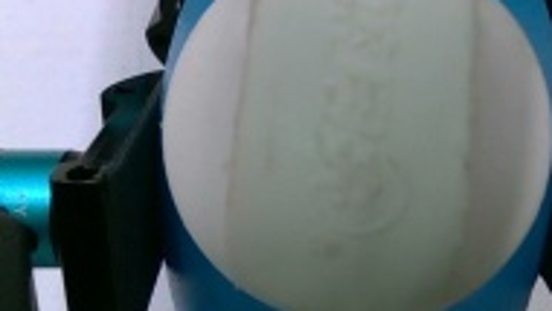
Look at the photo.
Of the point at x=352, y=106 and the point at x=138, y=300, the shallower in depth is the point at x=352, y=106.
The distance from the point at x=286, y=152 to the point at x=138, y=300 is 3.5 centimetres.
The camera is separated from the point at x=286, y=152 by 6.8 centimetres.
The real-world distance between the point at x=199, y=82 and the point at x=544, y=123 is approximately 4.1 centimetres.
The range from the camera to the point at x=460, y=254 is 7.1 centimetres.
The distance from the camera to the point at x=544, y=123 is 7.4 centimetres.
